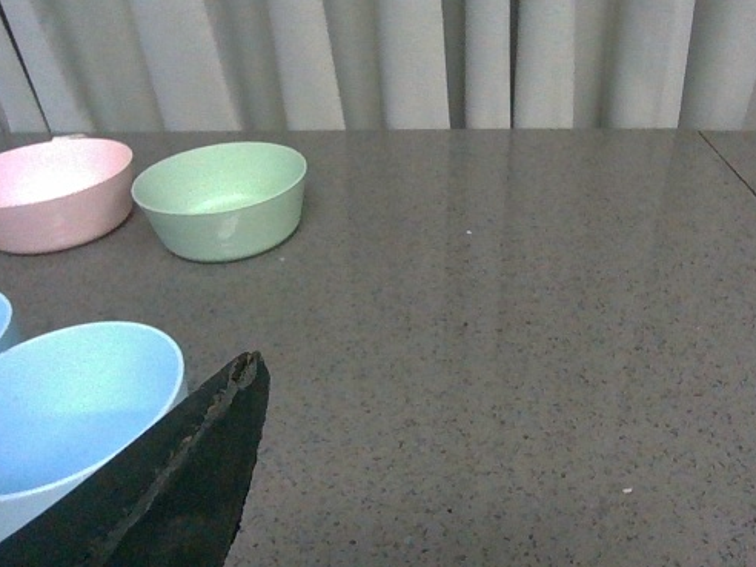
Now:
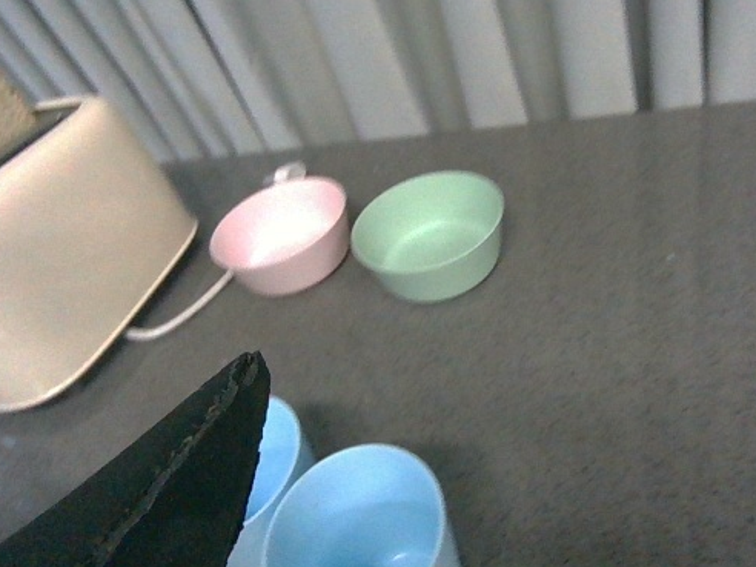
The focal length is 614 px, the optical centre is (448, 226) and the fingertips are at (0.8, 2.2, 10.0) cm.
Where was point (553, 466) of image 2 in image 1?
[329, 401]
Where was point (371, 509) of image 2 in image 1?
[95, 420]
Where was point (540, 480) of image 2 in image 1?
[312, 414]
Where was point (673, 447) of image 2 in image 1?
[455, 381]
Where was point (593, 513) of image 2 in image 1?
[368, 442]
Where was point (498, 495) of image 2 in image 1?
[263, 428]
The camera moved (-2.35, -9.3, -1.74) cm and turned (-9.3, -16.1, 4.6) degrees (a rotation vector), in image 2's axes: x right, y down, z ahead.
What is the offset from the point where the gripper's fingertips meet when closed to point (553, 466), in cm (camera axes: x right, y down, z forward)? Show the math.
Match in image 1: (329, 401)
Lens distortion: small
Without the rotation = (329, 401) rotated by (9.3, 16.1, -4.6) degrees = (514, 297)
Disparity in y = 297 - 466 = -169 px
Pixels from centre = 297 - 226 = 71 px
Depth = (focal length * move down - pixels from centre * move ahead) / disparity = (614 * (-9.3) - 71 * (-1.74)) / (-169) = (-5710.2 - (-123.54)) / (-169) = -5586.66 / (-169) = 33.1 cm
Right of the camera = (x - centre x) * depth / focal length = (553 - 448) * 33.1 / 614 = 5.7 cm
Down from the camera = (y - centre y) * depth / focal length = (466 - 226) * 33.1 / 614 = 12.9 cm
Offset = (right, down, depth) - fingertips = (5.7, 12.9, 33.1) - (0.8, 2.2, 10.0) = (4.9, 10.7, 23.1) cm
Would the fingertips close on that exact spot? no
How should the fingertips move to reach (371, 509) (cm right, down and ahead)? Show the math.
Match in image 1: (95, 420)
Lens distortion: small
Without the rotation = (95, 420) rotated by (9.3, 16.1, -4.6) degrees = (316, 318)
Disparity in y = 318 - 509 = -191 px
Pixels from centre = 318 - 226 = 92 px
Depth = (focal length * move down - pixels from centre * move ahead) / disparity = (614 * (-9.3) - 92 * (-1.74)) / (-191) = (-5710.2 - (-160.08)) / (-191) = -5550.12 / (-191) = 29.1 cm
Right of the camera = (x - centre x) * depth / focal length = (371 - 448) * 29.1 / 614 = -3.6 cm
Down from the camera = (y - centre y) * depth / focal length = (509 - 226) * 29.1 / 614 = 13.4 cm
Offset = (right, down, depth) - fingertips = (-3.6, 13.4, 29.1) - (0.8, 2.2, 10.0) = (-4.4, 11.2, 19.1) cm
Would the fingertips close on that exact spot? no
